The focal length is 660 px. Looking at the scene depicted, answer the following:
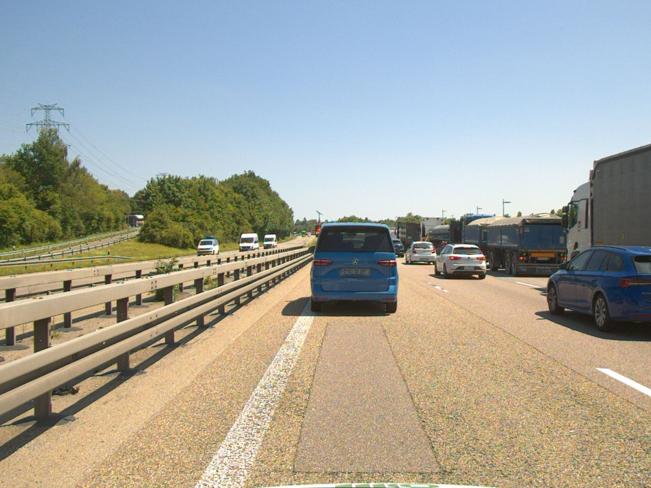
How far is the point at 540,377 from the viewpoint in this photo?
24.4 feet

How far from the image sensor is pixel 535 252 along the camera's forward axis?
3034cm

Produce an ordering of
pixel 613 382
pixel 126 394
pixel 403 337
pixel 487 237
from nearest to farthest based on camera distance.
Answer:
1. pixel 126 394
2. pixel 613 382
3. pixel 403 337
4. pixel 487 237

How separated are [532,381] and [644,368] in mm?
1747

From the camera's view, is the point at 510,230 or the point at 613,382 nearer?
the point at 613,382

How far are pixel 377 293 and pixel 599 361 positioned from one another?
5590 millimetres

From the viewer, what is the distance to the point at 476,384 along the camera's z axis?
7.02 meters

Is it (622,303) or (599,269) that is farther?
(599,269)

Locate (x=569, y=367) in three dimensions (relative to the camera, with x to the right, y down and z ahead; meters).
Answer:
(3.00, 1.45, 7.98)

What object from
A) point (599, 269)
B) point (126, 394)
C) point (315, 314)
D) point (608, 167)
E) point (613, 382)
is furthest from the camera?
point (608, 167)

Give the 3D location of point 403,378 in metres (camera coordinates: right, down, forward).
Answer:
(0.86, 1.43, 7.30)

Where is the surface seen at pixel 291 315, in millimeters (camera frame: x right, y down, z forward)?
(-687, 1386, 13417)

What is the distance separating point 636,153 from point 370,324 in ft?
32.2

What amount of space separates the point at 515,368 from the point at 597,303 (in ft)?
15.2

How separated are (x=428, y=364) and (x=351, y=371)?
1.16m

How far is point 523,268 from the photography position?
99.2 ft

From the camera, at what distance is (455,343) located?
9929 mm

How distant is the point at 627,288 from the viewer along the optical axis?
1057cm

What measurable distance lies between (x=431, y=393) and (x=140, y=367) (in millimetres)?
3581

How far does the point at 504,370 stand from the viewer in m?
7.87

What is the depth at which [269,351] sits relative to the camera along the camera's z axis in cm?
909

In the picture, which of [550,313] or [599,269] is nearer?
[599,269]

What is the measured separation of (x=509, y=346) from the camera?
957 centimetres
